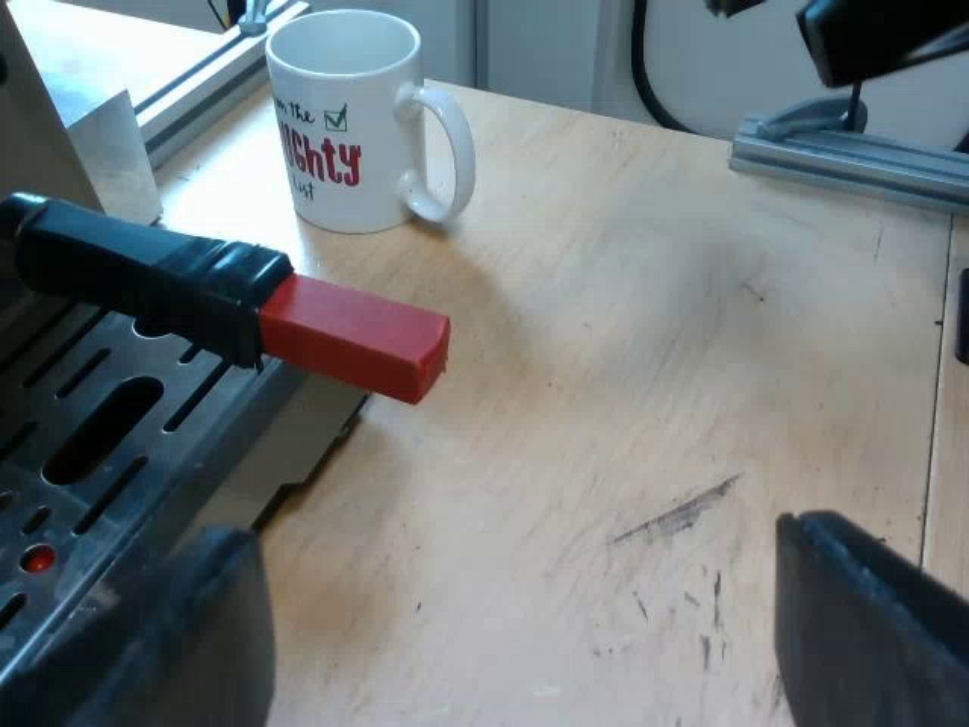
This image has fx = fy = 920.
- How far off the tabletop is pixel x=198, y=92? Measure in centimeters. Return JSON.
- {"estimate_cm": 2.5}
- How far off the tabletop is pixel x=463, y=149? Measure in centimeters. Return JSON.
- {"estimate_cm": 6.2}
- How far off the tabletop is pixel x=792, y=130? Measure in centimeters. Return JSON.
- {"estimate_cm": 2.1}
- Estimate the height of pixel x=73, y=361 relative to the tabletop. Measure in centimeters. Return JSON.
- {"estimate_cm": 5.8}
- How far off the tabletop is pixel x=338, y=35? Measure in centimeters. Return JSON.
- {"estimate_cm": 8.4}
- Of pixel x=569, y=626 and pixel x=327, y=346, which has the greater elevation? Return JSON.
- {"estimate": "pixel x=327, y=346"}
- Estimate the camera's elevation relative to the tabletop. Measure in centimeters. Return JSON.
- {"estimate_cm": 30.5}
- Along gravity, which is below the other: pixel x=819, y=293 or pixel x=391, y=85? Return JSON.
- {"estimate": "pixel x=819, y=293"}
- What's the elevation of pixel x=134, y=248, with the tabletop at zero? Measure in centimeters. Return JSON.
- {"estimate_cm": 15.9}
